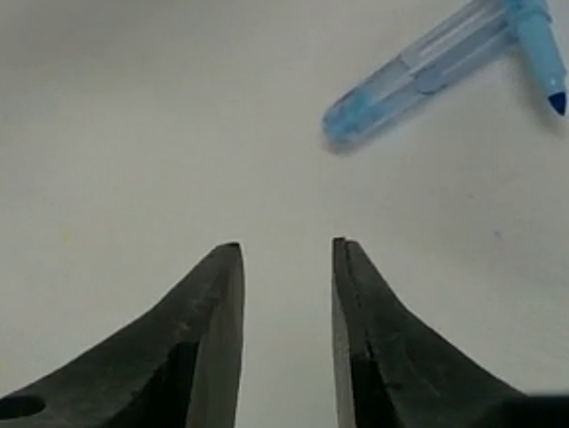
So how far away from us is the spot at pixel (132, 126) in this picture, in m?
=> 0.325 meters
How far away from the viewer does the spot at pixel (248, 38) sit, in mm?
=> 304 millimeters
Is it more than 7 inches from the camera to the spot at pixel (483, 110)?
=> Yes
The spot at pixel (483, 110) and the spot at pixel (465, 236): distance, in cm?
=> 4.3 centimeters
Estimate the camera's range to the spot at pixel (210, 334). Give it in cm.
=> 11.3 centimeters
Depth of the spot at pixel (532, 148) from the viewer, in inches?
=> 10.0 inches
